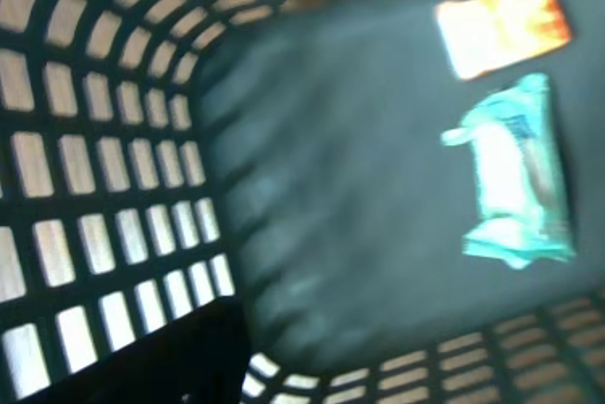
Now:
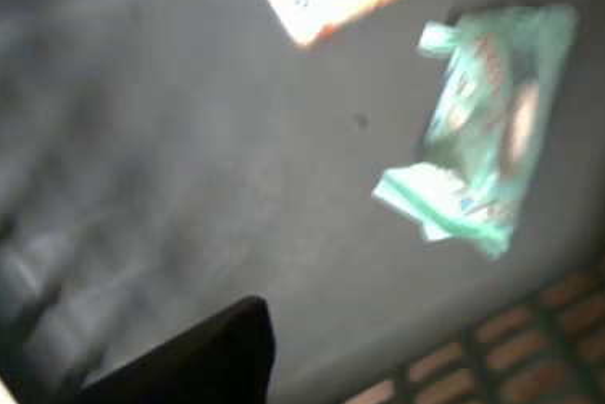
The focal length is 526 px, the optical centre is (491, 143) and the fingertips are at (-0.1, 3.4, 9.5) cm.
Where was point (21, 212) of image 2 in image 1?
[259, 160]
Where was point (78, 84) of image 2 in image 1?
[316, 84]
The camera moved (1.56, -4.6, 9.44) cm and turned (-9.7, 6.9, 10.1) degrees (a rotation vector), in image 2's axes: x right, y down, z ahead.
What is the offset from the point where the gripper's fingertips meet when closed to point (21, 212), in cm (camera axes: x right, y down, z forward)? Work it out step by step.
Same point in image 1: (259, 160)
Lens distortion: small
Without the rotation = (259, 160) rotated by (9.7, -6.9, -10.1) degrees = (177, 118)
Shift in x = 177 - 21 = 156 px
Pixels from centre = 177 - 491 = -314 px
Depth = (focal length * move right - pixels from centre * move ahead) / shift = (526 * 1.56 - (-314) * 9.44) / 156 = (820.56 - (-2964.16)) / 156 = 3784.72 / 156 = 24.3 cm
Right of the camera ~ -22.0 cm
Down from the camera ~ 3.2 cm
From the fingertips = (right, down, depth) - fingertips = (-22.0, 3.2, 24.3) - (-0.1, 3.4, 9.5) = (-21.9, -0.2, 14.8) cm
Between the fingers? no
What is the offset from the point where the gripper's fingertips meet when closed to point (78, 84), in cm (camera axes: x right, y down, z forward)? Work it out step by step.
Same point in image 1: (316, 84)
Lens distortion: small
Without the rotation = (316, 84) rotated by (9.7, -6.9, -10.1) degrees = (219, 27)
Shift in x = 219 - 78 = 141 px
Pixels from centre = 219 - 491 = -272 px
Depth = (focal length * move right - pixels from centre * move ahead) / shift = (526 * 1.56 - (-272) * 9.44) / 141 = (820.56 - (-2567.68)) / 141 = 3388.24 / 141 = 24.0 cm
Right of the camera ~ -19.1 cm
Down from the camera ~ -2.7 cm
From the fingertips = (right, down, depth) - fingertips = (-19.1, -2.7, 24.0) - (-0.1, 3.4, 9.5) = (-19.0, -6.1, 14.5) cm
Between the fingers? no
